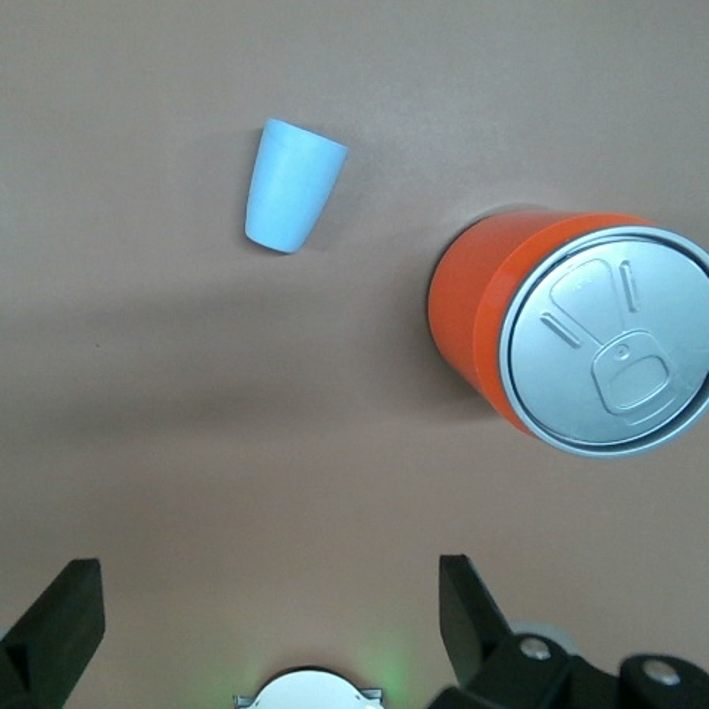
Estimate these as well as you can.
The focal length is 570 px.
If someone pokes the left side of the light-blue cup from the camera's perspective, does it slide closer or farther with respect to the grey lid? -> Closer.
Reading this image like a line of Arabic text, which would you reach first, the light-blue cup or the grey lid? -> The grey lid.
